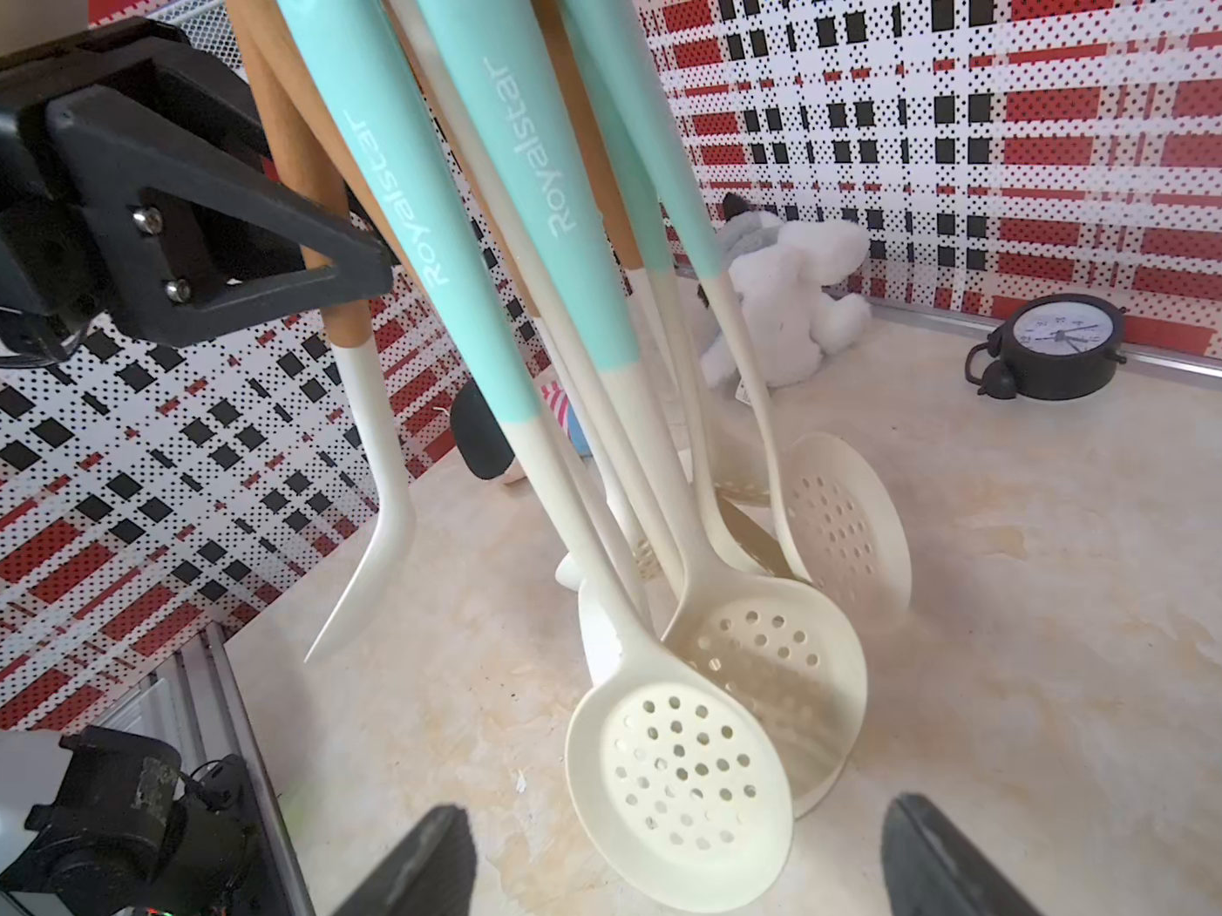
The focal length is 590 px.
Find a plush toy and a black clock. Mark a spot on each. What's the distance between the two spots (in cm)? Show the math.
Plush toy: pixel (784, 259), depth ≈ 54.7 cm
Black clock: pixel (1052, 350), depth ≈ 49.1 cm
Difference across the image ≈ 23.3 cm
Depth difference = 54.7 - 49.1 = 5.6 cm
Straight-line distance = sqrt(difference across the image^2 + depth difference^2) = sqrt(23.3^2 + 5.6^2) = 24.0 cm
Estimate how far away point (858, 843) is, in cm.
34.5
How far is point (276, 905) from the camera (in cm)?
42.5
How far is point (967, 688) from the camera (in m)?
0.38
